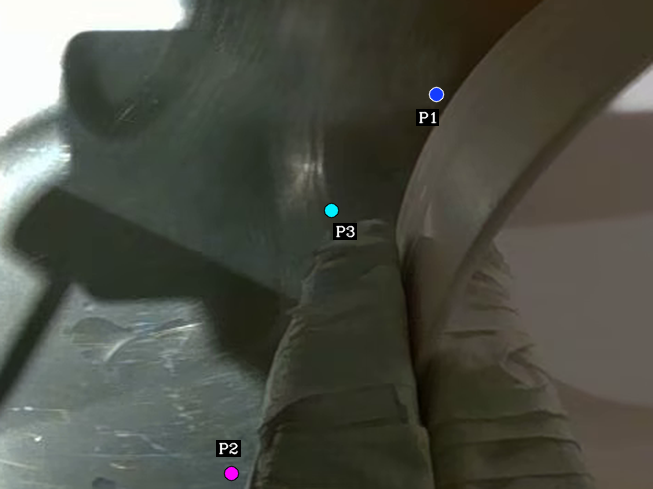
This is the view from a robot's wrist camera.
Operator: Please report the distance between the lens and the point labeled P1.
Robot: 190 mm
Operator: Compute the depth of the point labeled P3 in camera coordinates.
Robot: 198 mm
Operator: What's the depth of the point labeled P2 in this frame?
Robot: 220 mm
